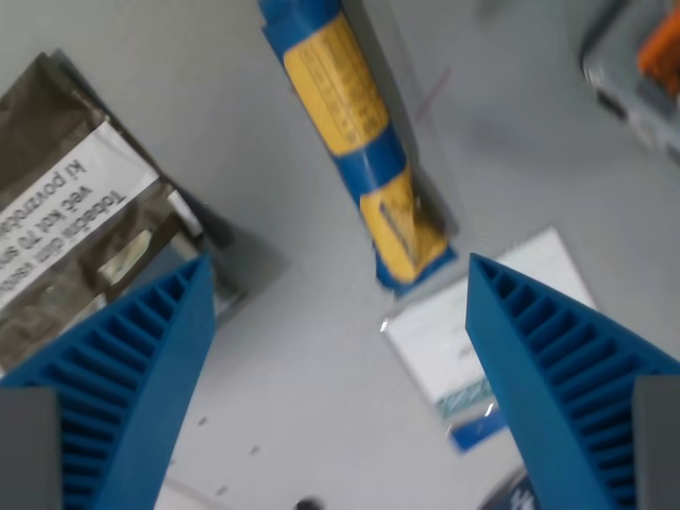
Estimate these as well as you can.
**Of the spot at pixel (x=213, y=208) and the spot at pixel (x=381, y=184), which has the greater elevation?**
the spot at pixel (x=381, y=184)

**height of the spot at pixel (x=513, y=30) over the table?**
roughly 0.0 in

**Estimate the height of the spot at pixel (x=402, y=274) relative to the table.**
roughly 1.1 in

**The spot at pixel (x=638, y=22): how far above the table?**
roughly 0.7 in

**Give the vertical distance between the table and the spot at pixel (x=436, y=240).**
roughly 0.9 in

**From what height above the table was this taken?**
roughly 12.4 in

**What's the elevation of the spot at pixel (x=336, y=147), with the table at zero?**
roughly 1.1 in

